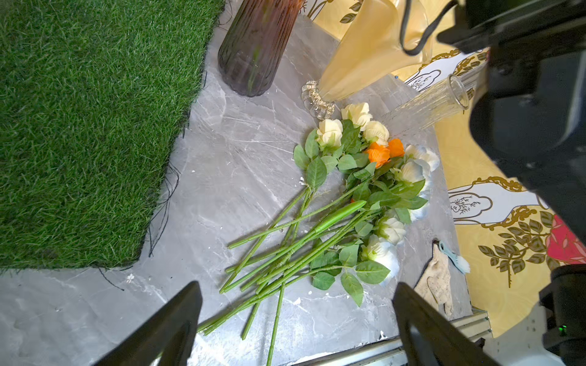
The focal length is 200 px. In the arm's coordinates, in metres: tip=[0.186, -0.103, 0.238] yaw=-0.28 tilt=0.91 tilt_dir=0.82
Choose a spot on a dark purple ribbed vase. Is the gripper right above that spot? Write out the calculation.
Dark purple ribbed vase: at (254, 47)
Spot straight below the gripper: (210, 264)
Offset right in the image ≈ 0.014 m
Offset up in the image ≈ 0.288 m
Image right, in the arm's axes = (cos(yaw), sin(yaw)) = (cos(-0.28), sin(-0.28)) = (0.961, -0.276)
Image up, in the arm's axes = (-sin(yaw), cos(yaw)) = (0.276, 0.961)
Move = offset right * image right + offset up * image up = 0.014 * (0.961, -0.276) + 0.288 * (0.276, 0.961) = (0.093, 0.273) m
New position = tip + move = (0.186, -0.103) + (0.093, 0.273) = (0.279, 0.170) m
Length of the move = sqrt(0.093^2 + 0.273^2) = 0.288 m
Lined up (within 0.02 m)? 0.288 >= 0.02, so no
